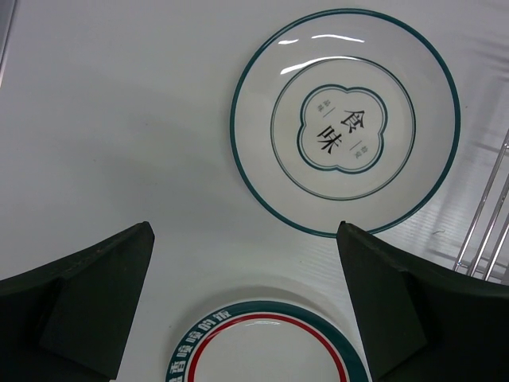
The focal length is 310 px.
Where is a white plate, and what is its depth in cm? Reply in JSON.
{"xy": [345, 115], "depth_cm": 28.9}
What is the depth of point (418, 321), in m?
0.076
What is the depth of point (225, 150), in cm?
30.3
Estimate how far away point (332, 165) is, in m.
0.292
